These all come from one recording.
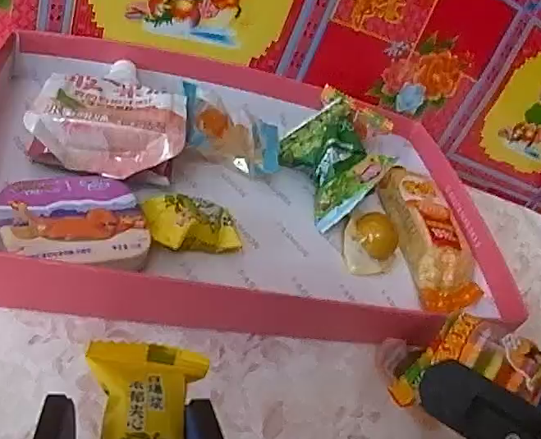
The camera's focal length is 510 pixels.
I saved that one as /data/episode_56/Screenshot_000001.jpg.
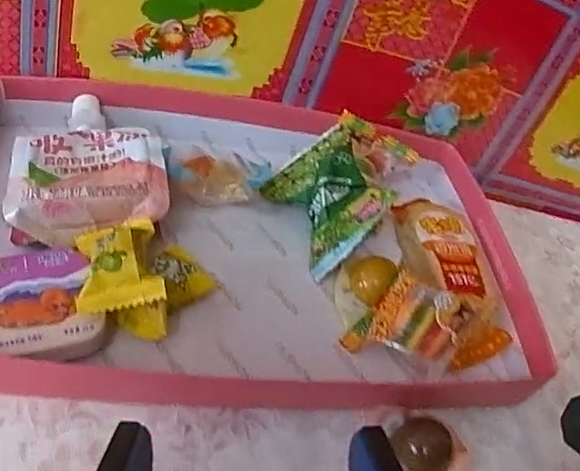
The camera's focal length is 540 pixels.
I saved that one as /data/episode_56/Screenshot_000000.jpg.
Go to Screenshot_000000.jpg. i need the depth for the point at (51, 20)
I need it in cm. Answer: about 23.8 centimeters
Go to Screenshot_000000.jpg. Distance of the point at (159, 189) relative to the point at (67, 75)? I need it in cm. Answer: about 10.3 centimeters
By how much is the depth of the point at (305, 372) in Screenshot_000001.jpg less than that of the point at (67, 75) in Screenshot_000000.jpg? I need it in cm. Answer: 6.7 centimeters
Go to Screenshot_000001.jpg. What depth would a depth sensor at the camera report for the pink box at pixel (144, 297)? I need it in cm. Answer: about 16.6 centimeters
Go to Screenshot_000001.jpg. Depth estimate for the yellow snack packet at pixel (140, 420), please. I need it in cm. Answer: about 10.3 centimeters
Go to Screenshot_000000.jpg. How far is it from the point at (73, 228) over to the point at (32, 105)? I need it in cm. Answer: about 10.4 centimeters
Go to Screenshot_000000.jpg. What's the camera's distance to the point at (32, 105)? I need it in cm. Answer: about 26.4 centimeters
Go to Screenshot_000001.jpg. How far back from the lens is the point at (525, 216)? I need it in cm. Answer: about 41.6 centimeters
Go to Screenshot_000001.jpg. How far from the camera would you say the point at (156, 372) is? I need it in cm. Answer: about 11.4 centimeters
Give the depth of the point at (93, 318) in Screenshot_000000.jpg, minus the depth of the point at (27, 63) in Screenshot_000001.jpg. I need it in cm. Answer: -6.9 centimeters
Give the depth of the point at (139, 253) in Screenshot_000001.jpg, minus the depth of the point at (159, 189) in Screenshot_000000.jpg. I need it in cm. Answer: -3.7 centimeters
